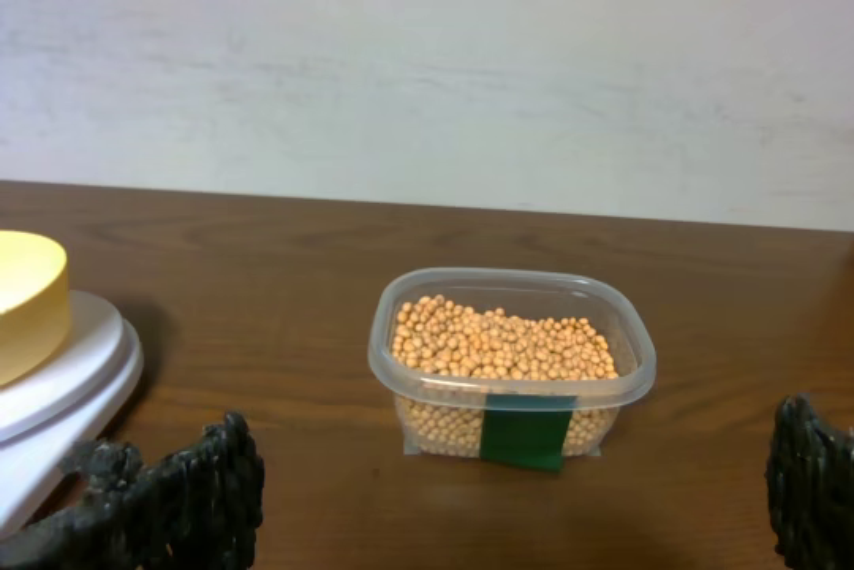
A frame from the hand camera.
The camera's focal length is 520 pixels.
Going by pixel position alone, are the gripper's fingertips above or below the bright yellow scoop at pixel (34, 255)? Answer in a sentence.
In the photo, the gripper's fingertips are below the bright yellow scoop at pixel (34, 255).
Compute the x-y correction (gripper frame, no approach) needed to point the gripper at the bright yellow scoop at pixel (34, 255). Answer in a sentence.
It's 27.3 centimeters left and 3.8 centimeters down in the gripper's frame.
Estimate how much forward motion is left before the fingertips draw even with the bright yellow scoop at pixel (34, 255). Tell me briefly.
Around 20.2 centimeters to go.
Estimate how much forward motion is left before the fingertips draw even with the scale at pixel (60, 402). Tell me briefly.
Around 14.2 centimeters to go.
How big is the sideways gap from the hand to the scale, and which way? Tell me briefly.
Just about 23.1 centimeters left.
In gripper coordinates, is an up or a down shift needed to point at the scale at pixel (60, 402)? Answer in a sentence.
To aim directly at the scale at pixel (60, 402), the end effector must shift, in its own frame, down.
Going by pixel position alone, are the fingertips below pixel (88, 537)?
No.
